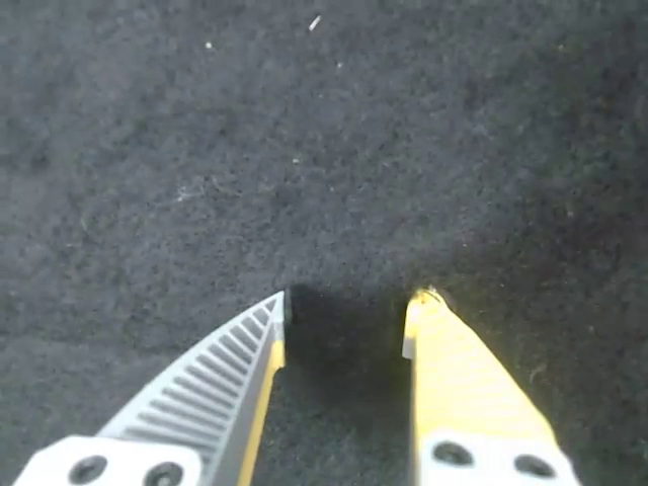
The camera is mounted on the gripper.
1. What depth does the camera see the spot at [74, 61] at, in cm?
about 11.0 centimetres
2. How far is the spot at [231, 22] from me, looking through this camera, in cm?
about 10.7 centimetres
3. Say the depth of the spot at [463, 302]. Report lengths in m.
about 0.123 metres
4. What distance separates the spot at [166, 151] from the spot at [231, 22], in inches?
about 1.3 inches
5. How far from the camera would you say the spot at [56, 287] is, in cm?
about 12.5 centimetres
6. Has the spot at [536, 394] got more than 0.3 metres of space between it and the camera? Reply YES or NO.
NO
